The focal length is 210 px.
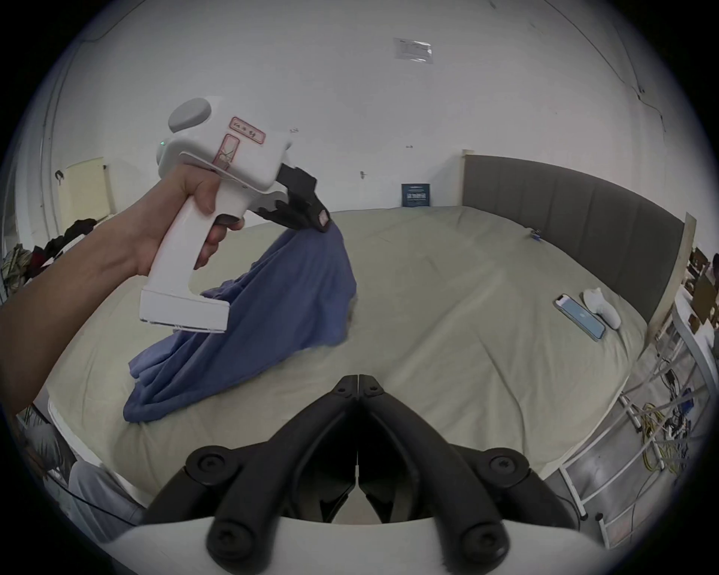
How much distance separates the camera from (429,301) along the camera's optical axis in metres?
0.384

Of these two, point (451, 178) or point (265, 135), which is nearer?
point (265, 135)

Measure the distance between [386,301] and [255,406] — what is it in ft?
0.913

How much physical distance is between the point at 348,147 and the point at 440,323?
1.019 metres

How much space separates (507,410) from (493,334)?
0.137 meters

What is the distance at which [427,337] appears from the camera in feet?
1.028

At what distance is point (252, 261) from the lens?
1.919ft

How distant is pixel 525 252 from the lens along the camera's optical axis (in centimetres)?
50.1

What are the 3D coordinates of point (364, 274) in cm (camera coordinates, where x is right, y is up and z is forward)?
(1.2, 3.1, 47.8)

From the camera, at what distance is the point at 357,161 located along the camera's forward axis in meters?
0.997

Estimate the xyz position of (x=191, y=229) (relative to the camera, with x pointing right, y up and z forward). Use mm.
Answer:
(-131, 46, 129)

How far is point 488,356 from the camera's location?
0.881ft

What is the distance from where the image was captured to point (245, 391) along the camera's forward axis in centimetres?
24.3

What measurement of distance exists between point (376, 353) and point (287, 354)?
0.128 metres

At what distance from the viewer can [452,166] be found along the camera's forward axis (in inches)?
41.53

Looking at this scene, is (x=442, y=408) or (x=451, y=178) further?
(x=451, y=178)

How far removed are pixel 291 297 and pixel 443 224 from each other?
66.8 centimetres

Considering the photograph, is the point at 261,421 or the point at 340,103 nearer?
the point at 261,421

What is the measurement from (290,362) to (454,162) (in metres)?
1.319

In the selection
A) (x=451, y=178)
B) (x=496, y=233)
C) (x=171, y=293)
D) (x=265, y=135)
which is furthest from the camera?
(x=451, y=178)

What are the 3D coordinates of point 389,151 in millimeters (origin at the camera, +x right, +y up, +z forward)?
(159, 734, 984)

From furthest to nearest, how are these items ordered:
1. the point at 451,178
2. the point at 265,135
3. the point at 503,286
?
the point at 451,178 → the point at 503,286 → the point at 265,135

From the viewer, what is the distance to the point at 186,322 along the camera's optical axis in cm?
11.7
